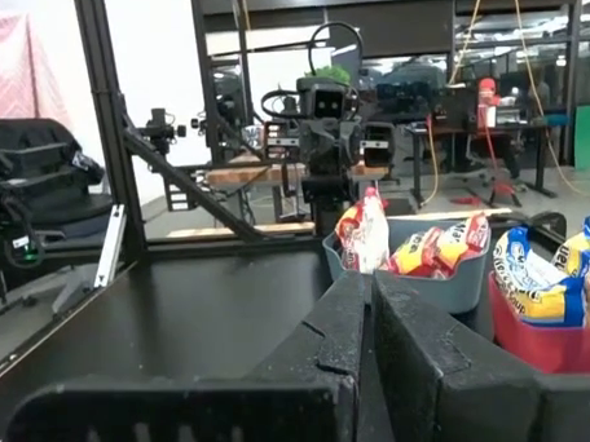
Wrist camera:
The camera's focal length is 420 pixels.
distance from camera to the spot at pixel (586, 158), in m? Approx. 4.18 m
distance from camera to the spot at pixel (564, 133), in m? Approx. 4.17 m
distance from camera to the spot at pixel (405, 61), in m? Approx. 3.61 m
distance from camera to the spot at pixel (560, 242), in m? Approx. 0.60 m
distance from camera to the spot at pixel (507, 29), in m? Approx. 3.74 m
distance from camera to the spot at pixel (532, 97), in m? Approx. 3.88 m
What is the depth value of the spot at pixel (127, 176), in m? Approx. 0.76 m
